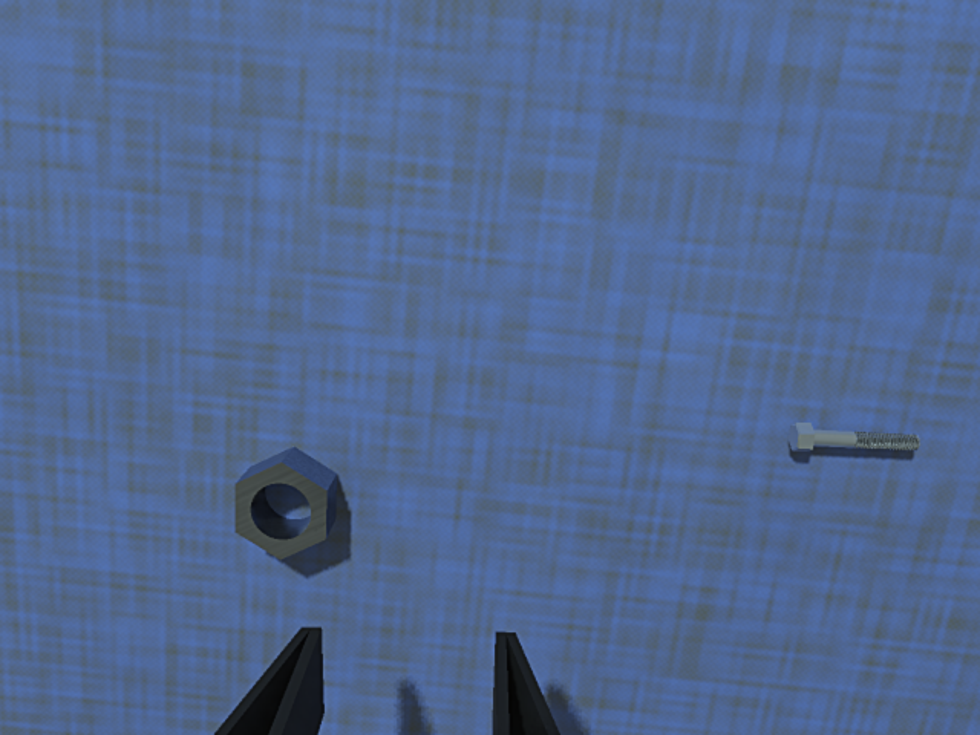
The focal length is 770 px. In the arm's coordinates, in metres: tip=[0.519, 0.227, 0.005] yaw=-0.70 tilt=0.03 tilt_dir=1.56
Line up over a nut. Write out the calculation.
Nut: pixel (276, 525)
Going straight down, the gripper lands at: (429, 567)
Error right in the image ~ -0.028 m
Error up in the image ~ 0.009 m
Image right, in the arm's axes = (cos(yaw), sin(yaw)) = (cos(-0.70), sin(-0.70)) = (0.765, -0.644)
Image up, in the arm's axes = (-sin(yaw), cos(yaw)) = (0.644, 0.765)
Move = error right * image right + error up * image up = -0.028 * (0.765, -0.644) + 0.009 * (0.644, 0.765) = (-0.016, 0.025) m
New position = tip + move = (0.519, 0.227) + (-0.016, 0.025) = (0.503, 0.252) m
Length of the move = sqrt((-0.016)**2 + 0.025**2) = 0.030 m
Lined up before the move (within 0.02 m)? 0.030 >= 0.02, so no
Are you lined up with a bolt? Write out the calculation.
Bolt: pixel (842, 438)
Going straight down, the gripper lands at: (429, 567)
Error right in the image ~ 0.073 m
Error up in the image ~ 0.030 m
Image right, in the arm's axes = (cos(yaw), sin(yaw)) = (cos(-0.70), sin(-0.70)) = (0.765, -0.644)
Image up, in the arm's axes = (-sin(yaw), cos(yaw)) = (0.644, 0.765)
Move = error right * image right + error up * image up = 0.073 * (0.765, -0.644) + 0.030 * (0.644, 0.765) = (0.075, -0.024) m
New position = tip + move = (0.519, 0.227) + (0.075, -0.024) = (0.594, 0.203) m
Length of the move = sqrt(0.075**2 + (-0.024)**2) = 0.079 m
Lined up (within 0.02 m)? 0.079 >= 0.02, so no
